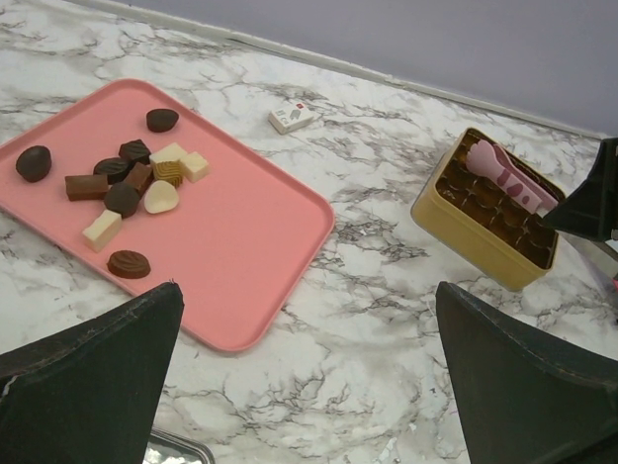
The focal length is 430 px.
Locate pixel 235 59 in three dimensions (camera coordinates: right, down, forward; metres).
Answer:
(-0.104, -0.246, 0.618)

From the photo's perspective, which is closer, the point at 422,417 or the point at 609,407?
the point at 609,407

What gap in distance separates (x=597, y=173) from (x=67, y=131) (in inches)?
21.35

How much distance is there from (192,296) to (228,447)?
0.449ft

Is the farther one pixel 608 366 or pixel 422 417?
pixel 422 417

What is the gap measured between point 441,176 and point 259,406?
0.357 metres

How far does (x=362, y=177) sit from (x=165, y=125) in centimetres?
25.2

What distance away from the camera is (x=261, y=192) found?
500mm

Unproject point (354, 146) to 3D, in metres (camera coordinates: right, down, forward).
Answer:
(0.064, -0.119, 0.600)

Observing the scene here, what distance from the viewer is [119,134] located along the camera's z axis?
1.578ft

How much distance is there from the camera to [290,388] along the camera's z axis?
39.2 cm

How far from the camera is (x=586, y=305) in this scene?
1.908 ft

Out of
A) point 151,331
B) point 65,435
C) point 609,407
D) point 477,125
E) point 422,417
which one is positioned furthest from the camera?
point 477,125

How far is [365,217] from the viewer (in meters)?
0.536

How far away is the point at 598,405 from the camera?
2.33 inches

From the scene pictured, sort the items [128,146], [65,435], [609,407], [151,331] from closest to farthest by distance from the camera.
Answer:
[609,407] → [65,435] → [151,331] → [128,146]

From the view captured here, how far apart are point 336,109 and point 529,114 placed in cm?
45.1

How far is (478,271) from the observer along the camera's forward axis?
54.8 centimetres

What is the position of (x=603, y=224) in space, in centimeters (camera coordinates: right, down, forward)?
(28.5, -0.8, 39.8)

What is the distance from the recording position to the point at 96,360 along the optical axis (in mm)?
95

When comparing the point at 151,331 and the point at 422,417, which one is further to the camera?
the point at 422,417

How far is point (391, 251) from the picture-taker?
0.518 m

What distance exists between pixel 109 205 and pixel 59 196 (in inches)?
1.99
